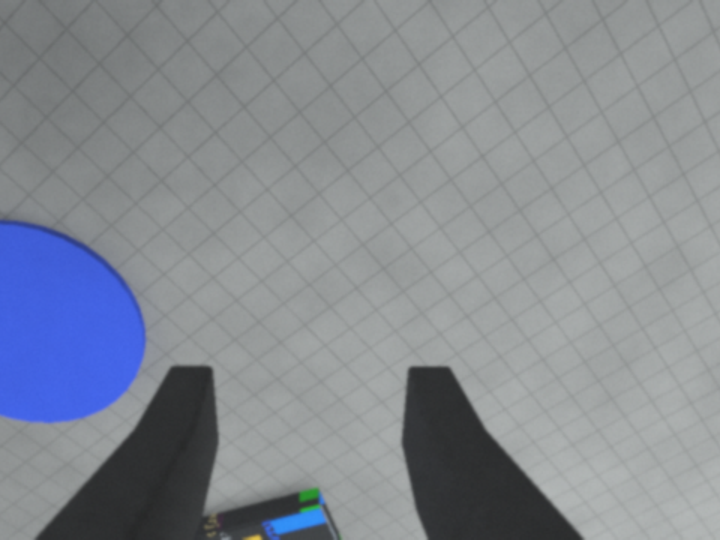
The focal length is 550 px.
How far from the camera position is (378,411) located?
9.16 inches

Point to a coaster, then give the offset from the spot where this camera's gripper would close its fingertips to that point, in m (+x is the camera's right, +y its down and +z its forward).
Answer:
(23, 321), offset (-0.113, -0.011, 0.073)

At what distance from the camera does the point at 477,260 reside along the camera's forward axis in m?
0.205

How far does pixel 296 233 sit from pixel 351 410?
8.4cm

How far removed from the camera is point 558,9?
169mm

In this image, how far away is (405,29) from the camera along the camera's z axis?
166 millimetres

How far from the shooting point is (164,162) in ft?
0.577

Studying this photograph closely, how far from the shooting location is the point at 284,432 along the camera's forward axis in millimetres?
233

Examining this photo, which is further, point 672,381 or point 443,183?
point 672,381

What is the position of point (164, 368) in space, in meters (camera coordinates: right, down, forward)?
(-0.078, 0.039, 0.212)

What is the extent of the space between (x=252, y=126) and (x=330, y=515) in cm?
18.3

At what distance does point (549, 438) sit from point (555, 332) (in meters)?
0.057

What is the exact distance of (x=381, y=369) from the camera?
0.223 metres

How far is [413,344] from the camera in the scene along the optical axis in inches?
8.62

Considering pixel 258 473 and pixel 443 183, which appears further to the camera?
pixel 258 473

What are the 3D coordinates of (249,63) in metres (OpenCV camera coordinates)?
(-0.034, -0.063, 0.165)

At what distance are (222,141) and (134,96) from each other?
3.0 centimetres
